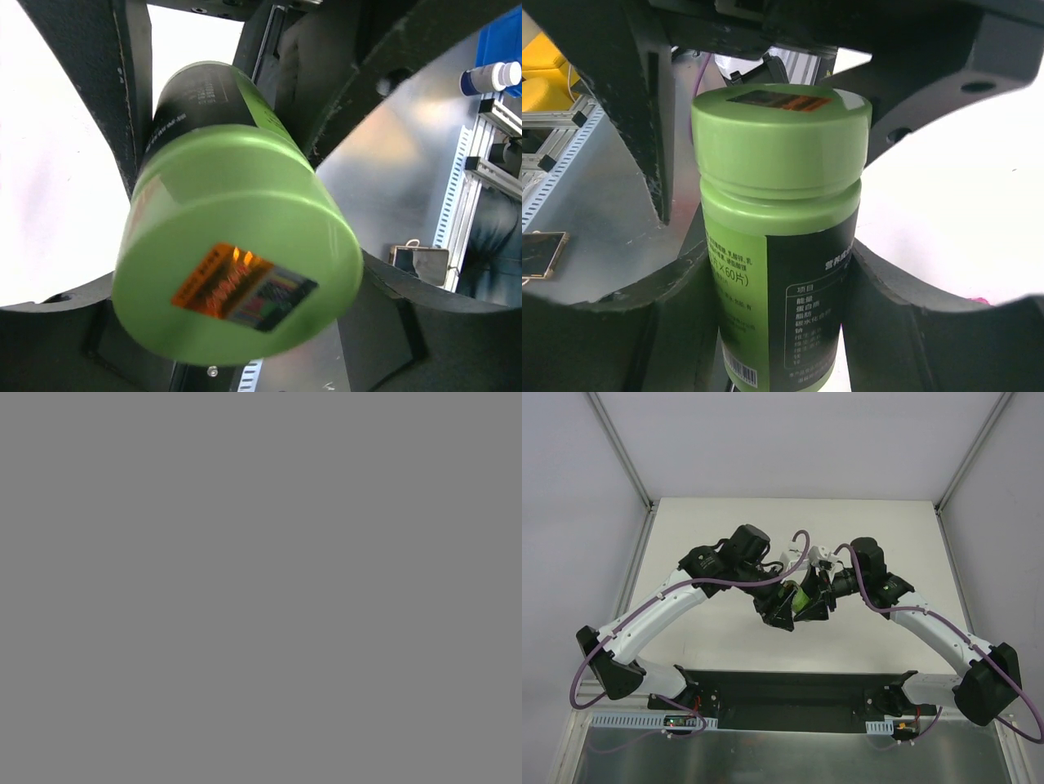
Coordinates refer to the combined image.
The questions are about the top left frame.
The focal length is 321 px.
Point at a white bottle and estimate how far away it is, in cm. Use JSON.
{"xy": [489, 77], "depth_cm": 57.8}
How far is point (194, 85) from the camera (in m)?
0.111
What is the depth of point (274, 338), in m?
0.078
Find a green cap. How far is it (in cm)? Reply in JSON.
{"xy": [245, 269], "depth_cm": 6.4}
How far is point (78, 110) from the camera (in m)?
0.327
